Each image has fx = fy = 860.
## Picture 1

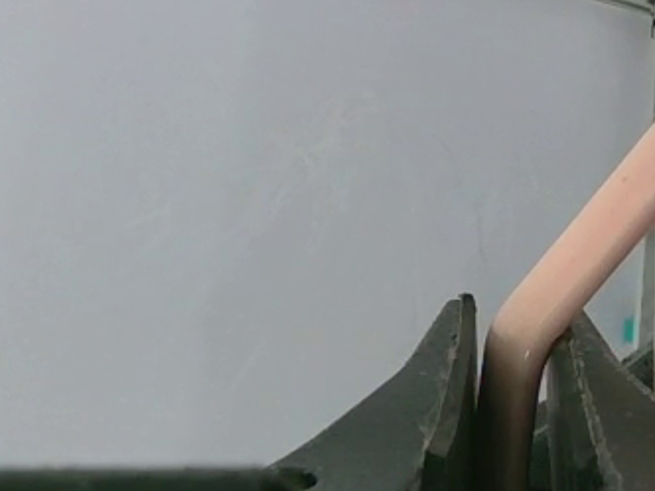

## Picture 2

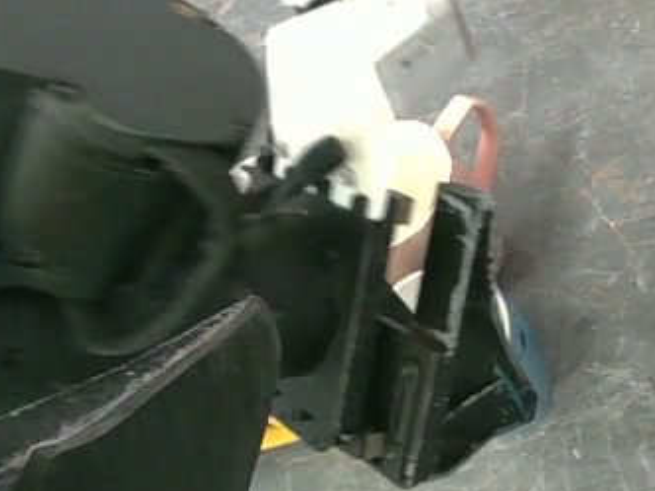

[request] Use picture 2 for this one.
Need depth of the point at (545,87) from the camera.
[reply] About 22.9 inches
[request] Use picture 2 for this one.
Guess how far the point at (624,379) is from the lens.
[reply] About 18.3 inches
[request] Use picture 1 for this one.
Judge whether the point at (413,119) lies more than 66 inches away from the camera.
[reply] No
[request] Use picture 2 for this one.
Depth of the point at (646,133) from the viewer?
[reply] About 20.6 inches
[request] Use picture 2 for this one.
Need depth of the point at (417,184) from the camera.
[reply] About 10.6 inches
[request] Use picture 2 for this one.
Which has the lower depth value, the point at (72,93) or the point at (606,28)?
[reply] The point at (72,93)
